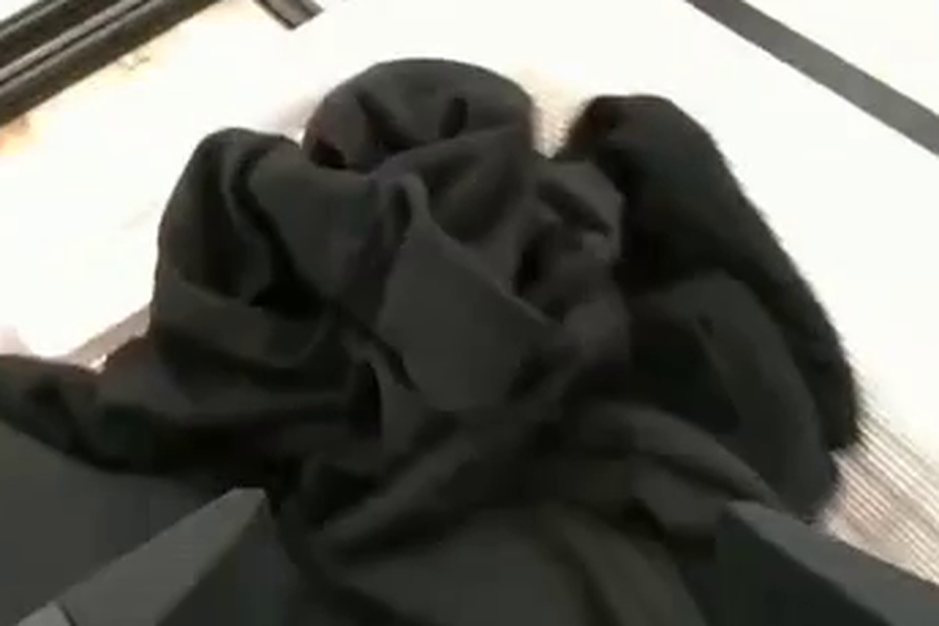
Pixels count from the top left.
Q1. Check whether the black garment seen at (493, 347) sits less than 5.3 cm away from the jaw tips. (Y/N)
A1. N.

